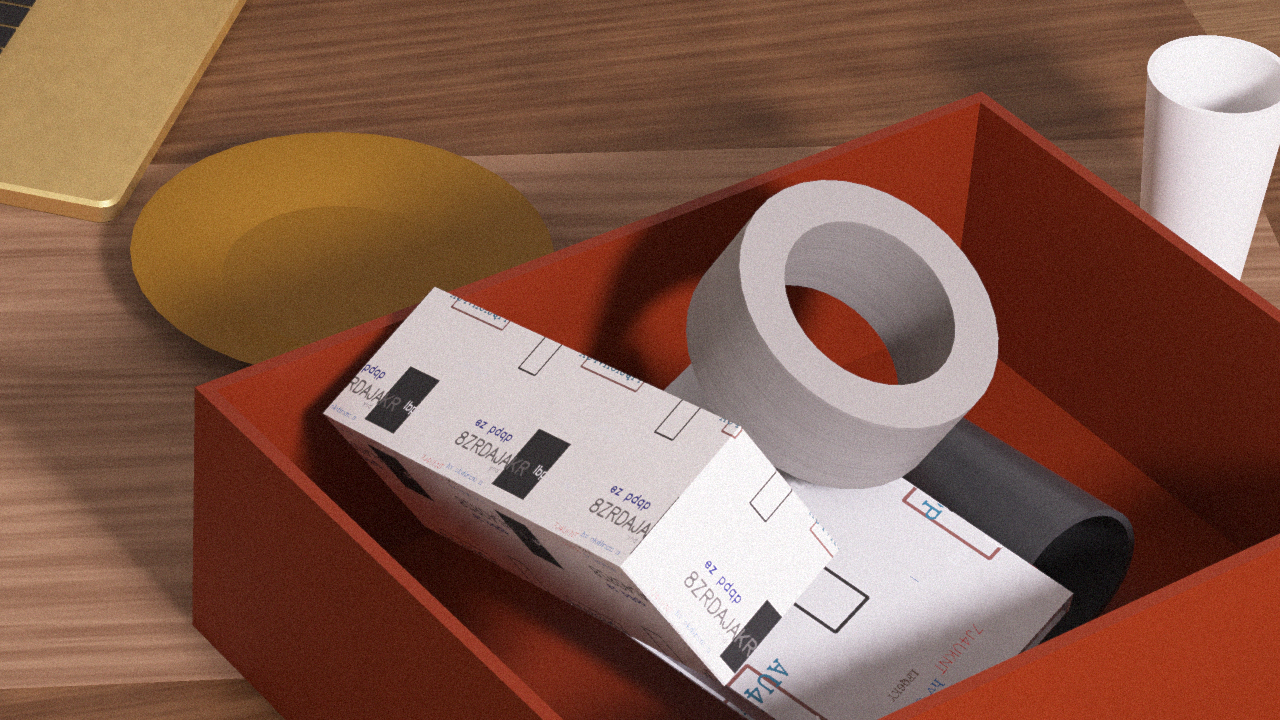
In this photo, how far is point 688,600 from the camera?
5.365ft

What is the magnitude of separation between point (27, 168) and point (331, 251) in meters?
0.146

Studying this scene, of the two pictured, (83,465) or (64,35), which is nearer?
(83,465)

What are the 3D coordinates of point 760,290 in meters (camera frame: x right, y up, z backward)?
(0.047, 0.027, -1.767)

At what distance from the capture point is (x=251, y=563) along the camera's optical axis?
176.2 centimetres

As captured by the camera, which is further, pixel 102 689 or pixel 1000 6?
pixel 1000 6

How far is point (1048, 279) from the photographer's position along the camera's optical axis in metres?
1.953

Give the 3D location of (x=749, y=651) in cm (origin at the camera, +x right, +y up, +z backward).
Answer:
(4.0, -10.6, -165.8)

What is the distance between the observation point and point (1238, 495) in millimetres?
1894

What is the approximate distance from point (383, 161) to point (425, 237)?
0.051 m

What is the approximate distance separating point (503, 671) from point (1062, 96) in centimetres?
65.1

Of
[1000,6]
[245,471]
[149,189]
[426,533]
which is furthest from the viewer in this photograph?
[1000,6]

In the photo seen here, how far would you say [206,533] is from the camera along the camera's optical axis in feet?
5.861

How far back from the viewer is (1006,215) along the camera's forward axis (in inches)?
77.26

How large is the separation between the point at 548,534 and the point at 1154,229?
0.355 meters

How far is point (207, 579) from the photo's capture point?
5.903 ft

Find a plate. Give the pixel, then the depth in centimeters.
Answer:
(322, 237), 203.9 centimeters

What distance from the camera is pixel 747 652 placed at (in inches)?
65.26
